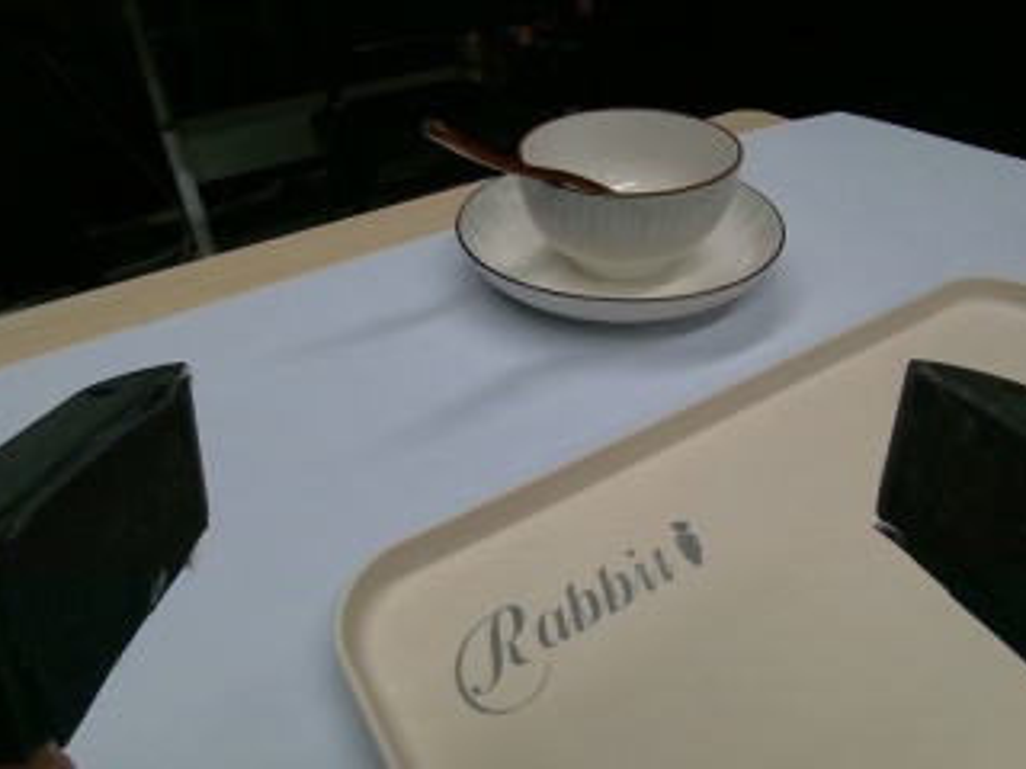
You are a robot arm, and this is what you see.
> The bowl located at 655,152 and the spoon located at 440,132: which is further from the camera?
bowl
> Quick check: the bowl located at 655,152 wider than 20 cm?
no
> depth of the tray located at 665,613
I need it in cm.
22.9
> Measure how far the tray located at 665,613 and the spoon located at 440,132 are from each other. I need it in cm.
19.9
